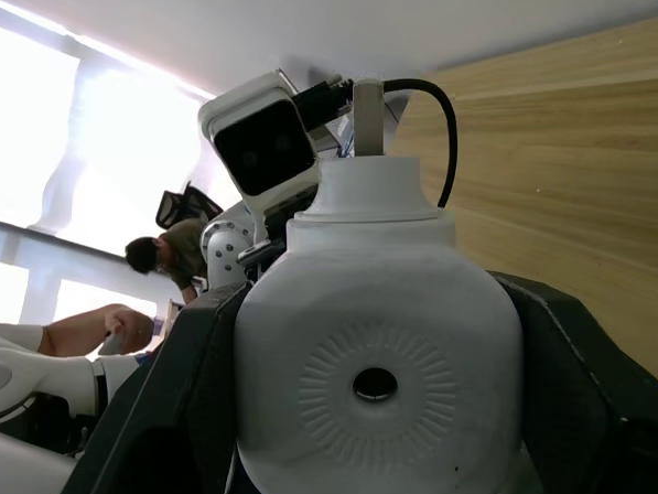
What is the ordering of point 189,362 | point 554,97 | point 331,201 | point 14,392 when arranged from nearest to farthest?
point 189,362 → point 331,201 → point 14,392 → point 554,97

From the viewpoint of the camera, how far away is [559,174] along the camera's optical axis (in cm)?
36.3

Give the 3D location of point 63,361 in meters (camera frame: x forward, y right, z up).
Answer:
(0.319, -0.199, -0.086)

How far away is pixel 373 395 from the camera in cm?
8.4

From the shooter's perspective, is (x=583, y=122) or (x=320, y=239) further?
(x=583, y=122)

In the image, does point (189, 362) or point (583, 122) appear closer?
point (189, 362)

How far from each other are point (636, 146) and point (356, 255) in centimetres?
32.1

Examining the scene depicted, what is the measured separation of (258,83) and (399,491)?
17.6cm

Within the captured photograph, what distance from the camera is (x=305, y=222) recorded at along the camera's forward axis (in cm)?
8.8

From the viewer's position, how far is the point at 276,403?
8.2cm

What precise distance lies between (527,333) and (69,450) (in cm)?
32.1

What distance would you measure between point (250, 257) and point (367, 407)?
0.130 metres

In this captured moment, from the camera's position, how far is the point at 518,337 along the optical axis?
80 millimetres

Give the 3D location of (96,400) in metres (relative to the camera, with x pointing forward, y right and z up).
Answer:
(0.311, -0.170, -0.112)

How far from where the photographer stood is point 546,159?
383 millimetres

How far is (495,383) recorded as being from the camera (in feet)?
0.256

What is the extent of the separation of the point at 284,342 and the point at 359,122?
0.164ft

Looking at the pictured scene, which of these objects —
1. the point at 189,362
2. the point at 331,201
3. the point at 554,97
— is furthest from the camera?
the point at 554,97

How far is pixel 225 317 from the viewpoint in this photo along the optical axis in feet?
0.265

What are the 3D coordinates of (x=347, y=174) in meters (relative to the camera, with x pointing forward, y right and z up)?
(0.085, 0.004, 0.014)

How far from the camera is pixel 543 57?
1.395 ft

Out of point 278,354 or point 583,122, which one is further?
point 583,122
